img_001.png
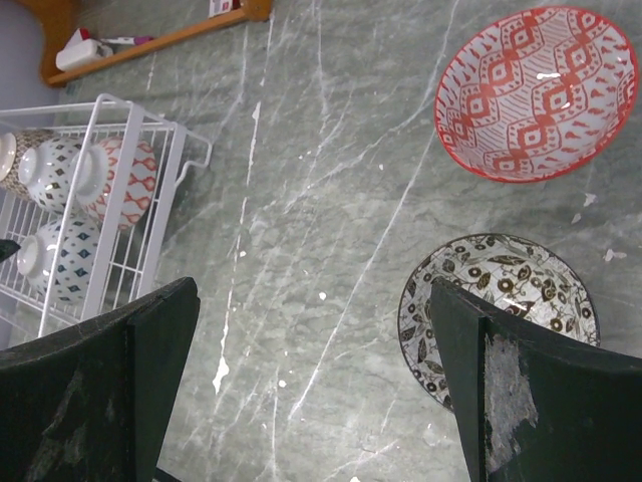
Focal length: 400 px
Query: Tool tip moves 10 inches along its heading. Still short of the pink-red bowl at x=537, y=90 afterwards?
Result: no
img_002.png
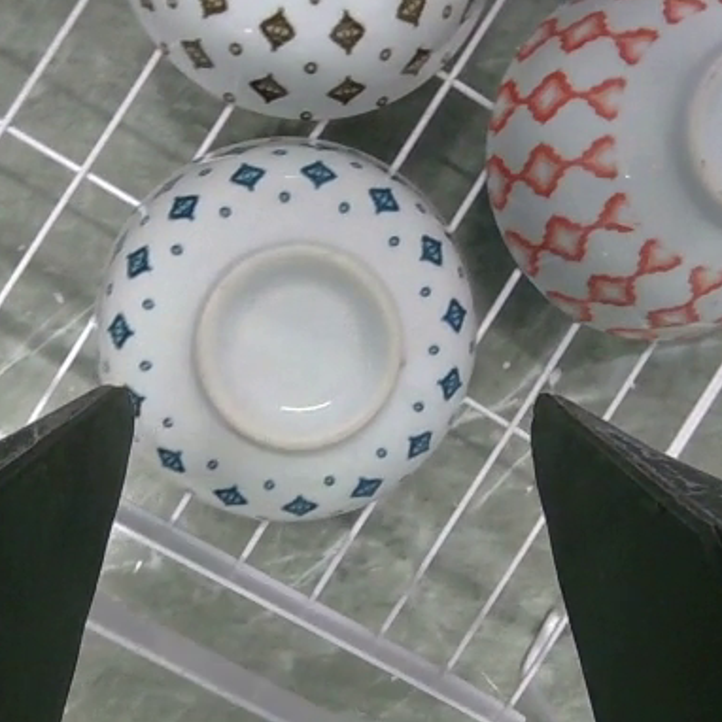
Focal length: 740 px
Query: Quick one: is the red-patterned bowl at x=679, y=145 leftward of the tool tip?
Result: no
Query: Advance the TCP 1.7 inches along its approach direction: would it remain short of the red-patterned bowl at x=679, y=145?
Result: yes
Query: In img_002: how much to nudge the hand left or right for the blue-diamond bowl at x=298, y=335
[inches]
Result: left 0.4 inches
